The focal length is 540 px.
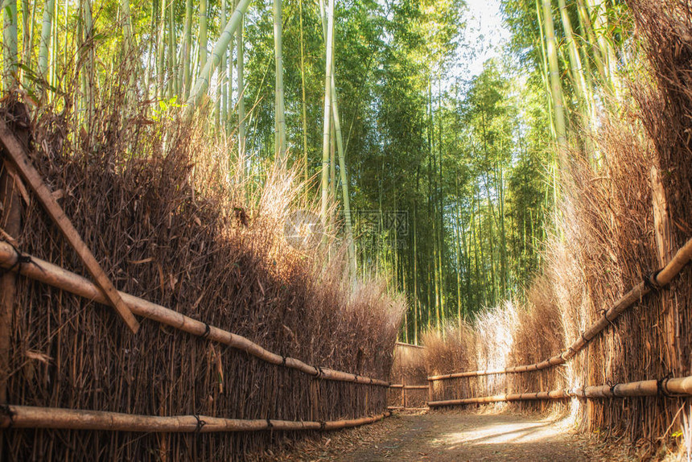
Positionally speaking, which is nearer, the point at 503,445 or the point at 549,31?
the point at 503,445

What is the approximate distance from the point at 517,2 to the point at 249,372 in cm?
663

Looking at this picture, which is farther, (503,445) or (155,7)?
(155,7)

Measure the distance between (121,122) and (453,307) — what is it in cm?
1290

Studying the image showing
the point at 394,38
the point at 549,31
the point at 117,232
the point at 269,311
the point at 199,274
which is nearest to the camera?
the point at 117,232

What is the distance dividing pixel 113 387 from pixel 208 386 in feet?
2.29

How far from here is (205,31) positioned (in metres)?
4.42

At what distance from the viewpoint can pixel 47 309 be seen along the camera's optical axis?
70.6 inches

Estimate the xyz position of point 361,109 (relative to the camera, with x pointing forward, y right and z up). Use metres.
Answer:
(10.84, 0.32, 2.45)

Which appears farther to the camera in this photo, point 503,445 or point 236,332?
point 503,445

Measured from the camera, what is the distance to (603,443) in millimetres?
3350

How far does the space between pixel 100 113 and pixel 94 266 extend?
2.04ft

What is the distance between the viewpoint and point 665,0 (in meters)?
2.24

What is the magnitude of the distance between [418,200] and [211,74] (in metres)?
9.01

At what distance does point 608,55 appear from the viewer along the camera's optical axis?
3.31 m

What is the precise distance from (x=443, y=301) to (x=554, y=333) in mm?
6539

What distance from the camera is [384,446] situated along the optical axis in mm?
4711

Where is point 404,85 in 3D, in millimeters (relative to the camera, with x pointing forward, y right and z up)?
(11055, 1203, 2996)

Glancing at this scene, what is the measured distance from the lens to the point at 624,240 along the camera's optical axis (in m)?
3.04

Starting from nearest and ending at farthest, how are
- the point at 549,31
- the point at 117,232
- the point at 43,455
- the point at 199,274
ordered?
the point at 43,455, the point at 117,232, the point at 199,274, the point at 549,31

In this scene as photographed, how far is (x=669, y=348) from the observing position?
2.49 metres

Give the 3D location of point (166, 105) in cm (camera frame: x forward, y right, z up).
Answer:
(252, -85, 59)

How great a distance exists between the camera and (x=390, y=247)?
1195 cm
